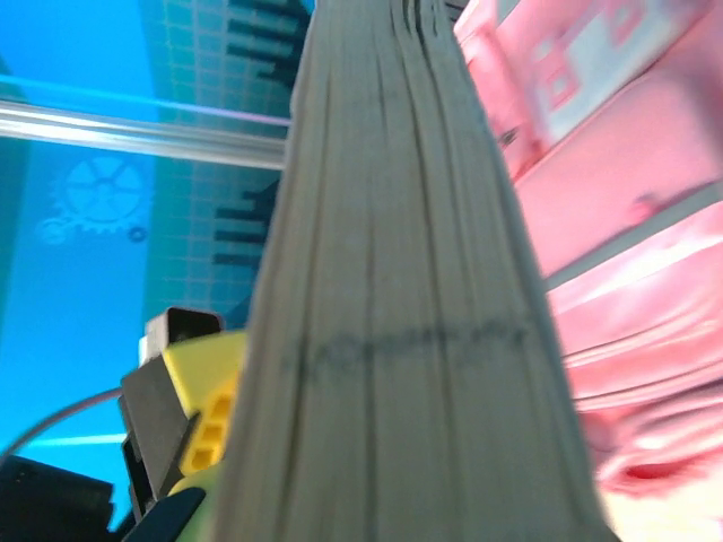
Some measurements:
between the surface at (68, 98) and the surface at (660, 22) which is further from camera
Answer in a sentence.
It's the surface at (68, 98).

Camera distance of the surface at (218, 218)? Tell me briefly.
Approximately 80.0 cm.

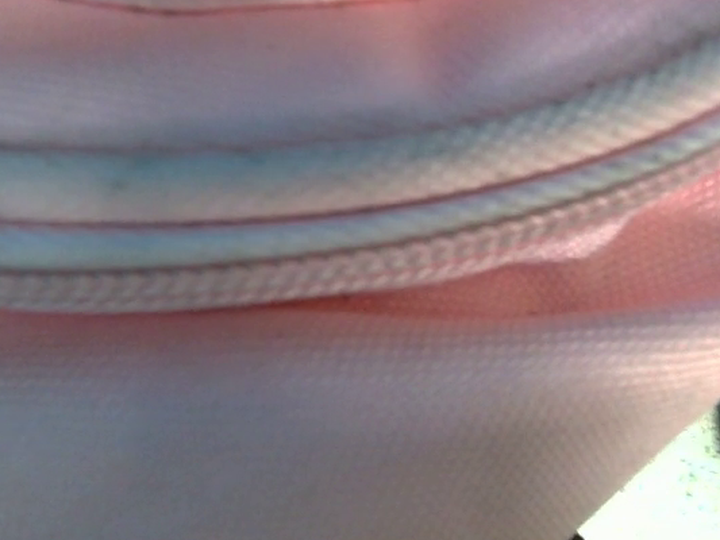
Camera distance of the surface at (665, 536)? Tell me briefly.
Approximately 24.8 cm.

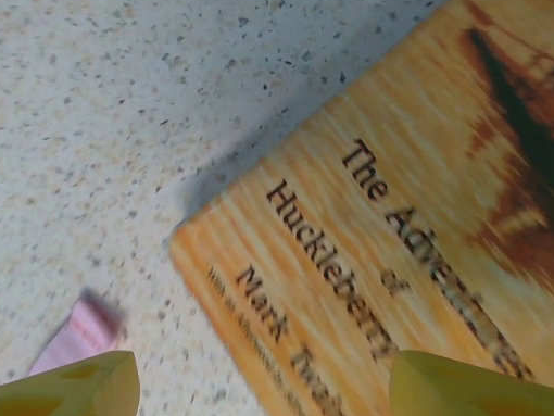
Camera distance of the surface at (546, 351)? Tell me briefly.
Approximately 10.5 cm.

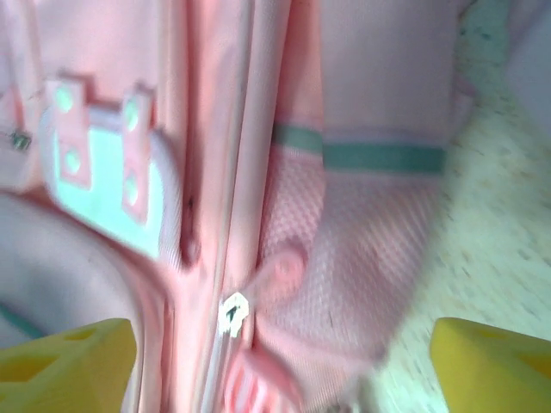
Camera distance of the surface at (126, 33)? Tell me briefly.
Approximately 15.1 cm.

